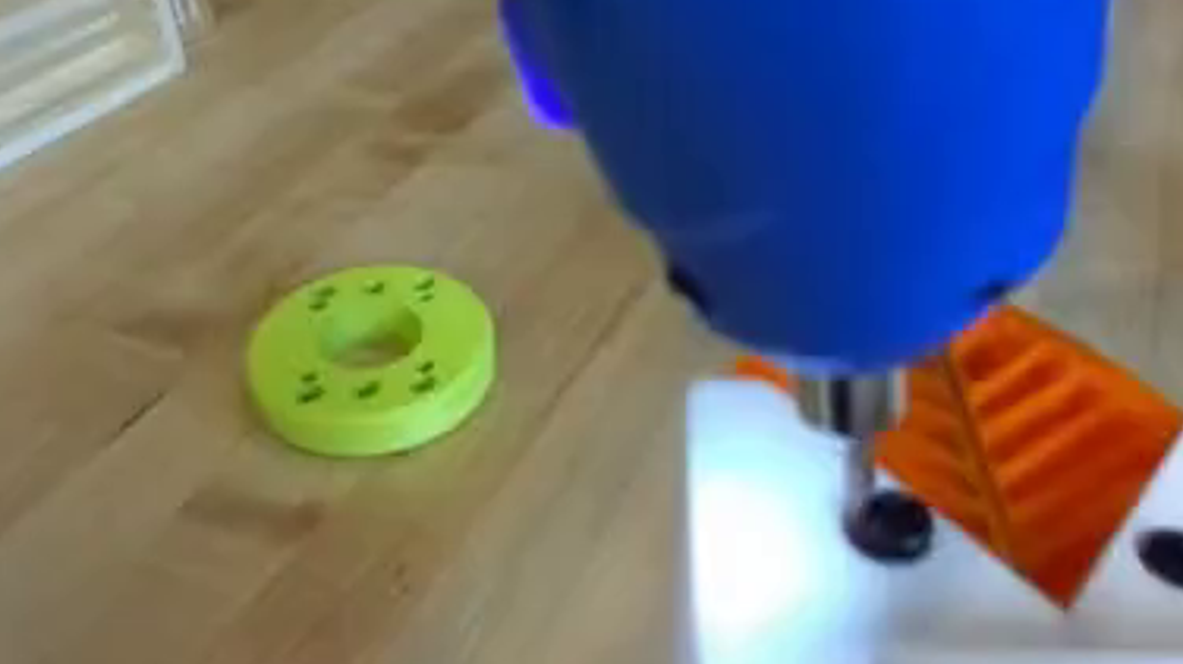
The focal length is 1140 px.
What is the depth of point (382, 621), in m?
0.340
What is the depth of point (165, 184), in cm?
53.4
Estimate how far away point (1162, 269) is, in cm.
47.8
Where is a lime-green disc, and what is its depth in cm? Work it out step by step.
Position in the image: (372, 341)
Endpoints: (246, 360), (495, 360)
Span in pixels = 495 - 246 = 249 px
Real span ~ 8.8 cm
Distance from the camera = focal length * real span / span in pixels = 1140 * 8.8 / 249 = 40.3 cm
